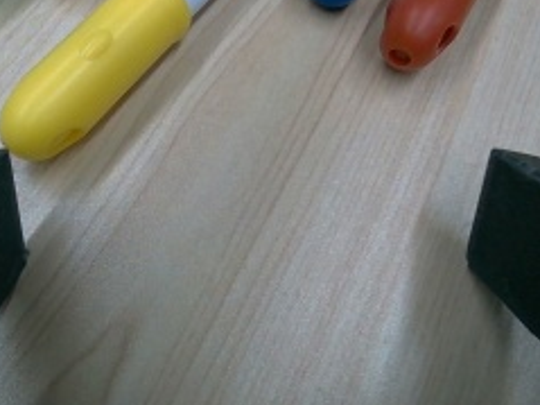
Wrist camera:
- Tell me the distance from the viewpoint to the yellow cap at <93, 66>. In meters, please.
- 0.092 meters
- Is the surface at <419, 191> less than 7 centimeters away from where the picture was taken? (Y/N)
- N
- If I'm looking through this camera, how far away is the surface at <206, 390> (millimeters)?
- 89 millimeters
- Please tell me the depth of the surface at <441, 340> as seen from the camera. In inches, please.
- 3.8 inches
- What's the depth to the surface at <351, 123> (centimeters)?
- 11.2 centimeters
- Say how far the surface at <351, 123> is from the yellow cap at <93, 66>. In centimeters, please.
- 5.7 centimeters
